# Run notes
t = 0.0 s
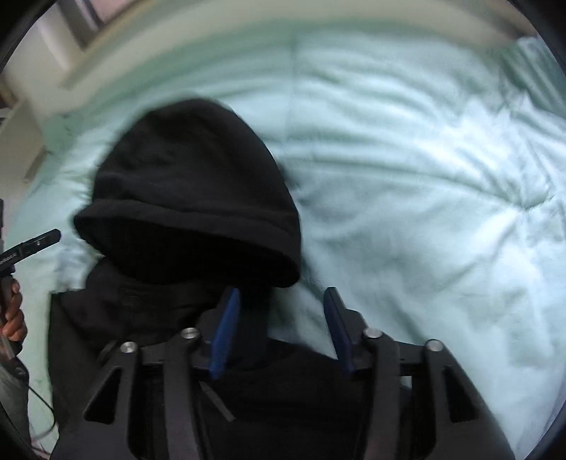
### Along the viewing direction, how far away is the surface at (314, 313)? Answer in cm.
15.2

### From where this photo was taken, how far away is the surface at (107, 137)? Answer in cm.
33.6

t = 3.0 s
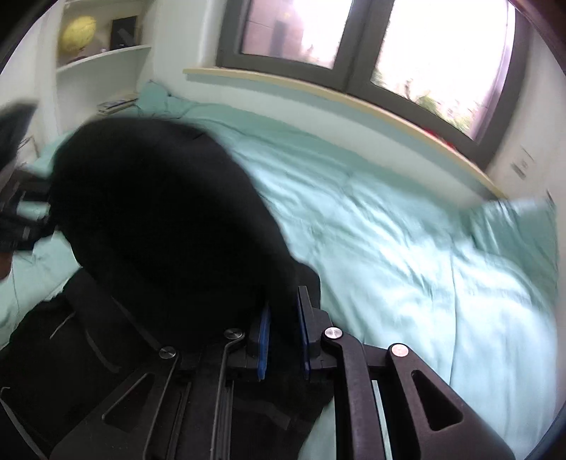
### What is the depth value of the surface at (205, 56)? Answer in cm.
70.5

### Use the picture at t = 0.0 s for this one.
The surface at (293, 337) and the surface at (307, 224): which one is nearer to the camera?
surface at (293, 337)

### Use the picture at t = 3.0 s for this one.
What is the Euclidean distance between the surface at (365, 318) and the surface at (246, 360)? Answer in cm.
34.6

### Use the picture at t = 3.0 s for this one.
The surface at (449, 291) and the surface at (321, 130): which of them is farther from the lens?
surface at (321, 130)

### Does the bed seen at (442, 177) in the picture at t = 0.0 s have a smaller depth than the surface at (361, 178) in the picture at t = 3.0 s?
yep

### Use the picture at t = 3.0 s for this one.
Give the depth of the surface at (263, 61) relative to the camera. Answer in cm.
70.3

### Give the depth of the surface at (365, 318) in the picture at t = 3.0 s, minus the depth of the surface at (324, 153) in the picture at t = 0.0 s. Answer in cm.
14.2

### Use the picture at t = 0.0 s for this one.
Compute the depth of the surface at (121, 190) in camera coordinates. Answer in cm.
12.7

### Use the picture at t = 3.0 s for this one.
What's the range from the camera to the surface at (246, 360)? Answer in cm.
6.3

